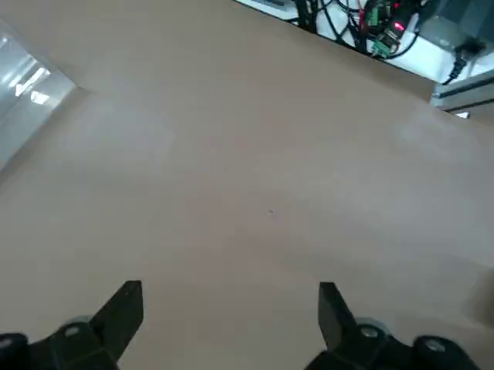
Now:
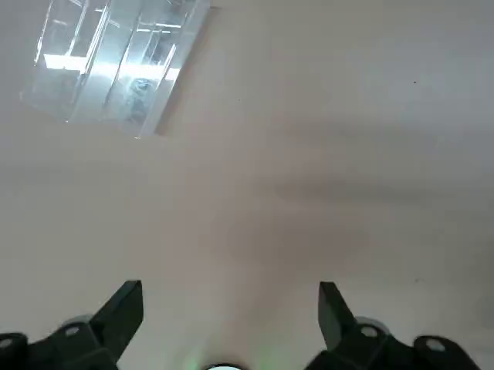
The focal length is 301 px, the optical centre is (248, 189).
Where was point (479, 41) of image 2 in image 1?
[335, 189]
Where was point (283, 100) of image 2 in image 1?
[135, 197]
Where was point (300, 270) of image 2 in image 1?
out of view
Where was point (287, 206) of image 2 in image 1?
hidden
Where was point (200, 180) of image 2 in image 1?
[20, 261]
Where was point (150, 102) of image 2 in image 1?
out of view
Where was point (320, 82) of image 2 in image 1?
[178, 189]
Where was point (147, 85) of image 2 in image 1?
out of view
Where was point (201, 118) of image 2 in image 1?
[40, 193]
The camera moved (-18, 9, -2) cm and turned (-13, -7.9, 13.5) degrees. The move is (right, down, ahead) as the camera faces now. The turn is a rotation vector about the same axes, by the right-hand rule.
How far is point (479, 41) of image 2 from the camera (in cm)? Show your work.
In image 1: (335, 189)
Lens distortion: small
Corrected for the turn = (335, 189) rotated by (13, 7.9, -13.5) degrees = (375, 91)
Disparity in x = 375 - 479 = -104 px
Pixels from centre = 375 - 248 = 127 px
Depth = (focal length * move right - pixels from centre * move ahead) / disparity = (301 * (-18) - 127 * (-2)) / (-104) = (-5418 - (-254)) / (-104) = -5164 / (-104) = 49.7 cm
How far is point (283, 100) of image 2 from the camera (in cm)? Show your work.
In image 1: (135, 197)
Lens distortion: small
Corrected for the turn = (135, 197) rotated by (13, 7.9, -13.5) degrees = (176, 150)
Disparity in x = 176 - 283 = -107 px
Pixels from centre = 176 - 248 = -72 px
Depth = (focal length * move right - pixels from centre * move ahead) / disparity = (301 * (-18) - (-72) * (-2)) / (-107) = (-5418 - 144) / (-107) = -5562 / (-107) = 52.0 cm
